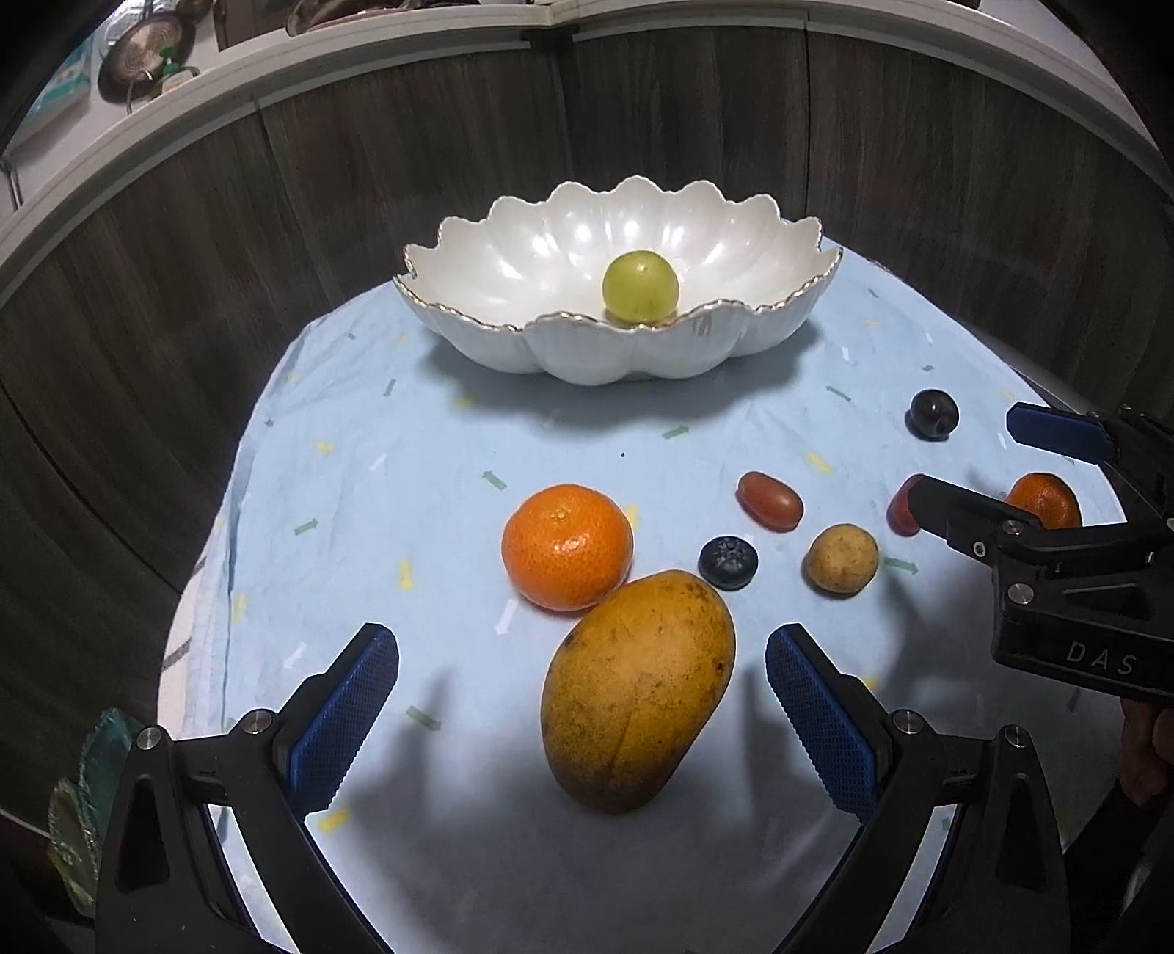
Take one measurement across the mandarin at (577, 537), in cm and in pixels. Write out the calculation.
True span ≈ 4.4 cm
Edge pixels: (516, 588), (618, 505)
Span in the image = √((618 − 516)² + (588 − 505)²) = 132 px
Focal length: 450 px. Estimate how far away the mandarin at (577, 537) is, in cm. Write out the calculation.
Depth = focal length × true span / span in the image = 450 × 4.4 / 132 = 15.0 cm
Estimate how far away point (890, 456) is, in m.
0.186
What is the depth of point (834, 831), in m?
0.094
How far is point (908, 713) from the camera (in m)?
0.063
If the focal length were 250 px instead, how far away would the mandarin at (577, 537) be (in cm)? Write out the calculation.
Depth = focal length × true span / span in the image = 250 × 4.4 / 132 = 8.3 cm
